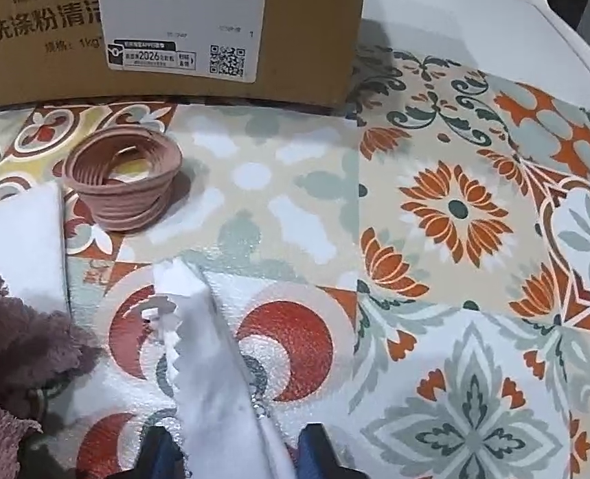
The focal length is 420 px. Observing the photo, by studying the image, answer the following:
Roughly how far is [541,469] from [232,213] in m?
0.152

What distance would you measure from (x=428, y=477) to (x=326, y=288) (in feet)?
0.242

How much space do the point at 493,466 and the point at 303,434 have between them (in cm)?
6.9

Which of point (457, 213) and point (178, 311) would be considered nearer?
point (178, 311)

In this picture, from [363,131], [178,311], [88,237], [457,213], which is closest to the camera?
[178,311]

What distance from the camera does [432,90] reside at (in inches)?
9.17

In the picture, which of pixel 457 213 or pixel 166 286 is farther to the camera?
pixel 457 213

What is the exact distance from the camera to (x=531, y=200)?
188mm

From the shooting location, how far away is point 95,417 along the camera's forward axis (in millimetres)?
115

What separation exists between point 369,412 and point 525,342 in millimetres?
71

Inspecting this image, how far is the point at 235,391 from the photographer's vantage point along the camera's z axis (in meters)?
0.117

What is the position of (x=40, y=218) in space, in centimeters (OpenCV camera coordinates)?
(-10.4, -1.3, 15.4)

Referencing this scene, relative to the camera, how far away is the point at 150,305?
136mm

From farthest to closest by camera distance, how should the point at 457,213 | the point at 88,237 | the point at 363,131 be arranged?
the point at 363,131, the point at 457,213, the point at 88,237

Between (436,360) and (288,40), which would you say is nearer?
(436,360)

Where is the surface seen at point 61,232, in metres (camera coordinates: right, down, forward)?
(-0.092, -0.006, 0.151)

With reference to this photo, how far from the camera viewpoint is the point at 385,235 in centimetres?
16.5

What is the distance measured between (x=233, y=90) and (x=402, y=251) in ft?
0.360

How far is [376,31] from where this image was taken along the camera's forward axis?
27.5 centimetres

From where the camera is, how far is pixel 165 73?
0.190 metres

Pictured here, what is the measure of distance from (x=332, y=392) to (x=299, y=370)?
0.041 feet

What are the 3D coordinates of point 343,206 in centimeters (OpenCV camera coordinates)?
(2.0, -1.4, 17.2)

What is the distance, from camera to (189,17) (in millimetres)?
164
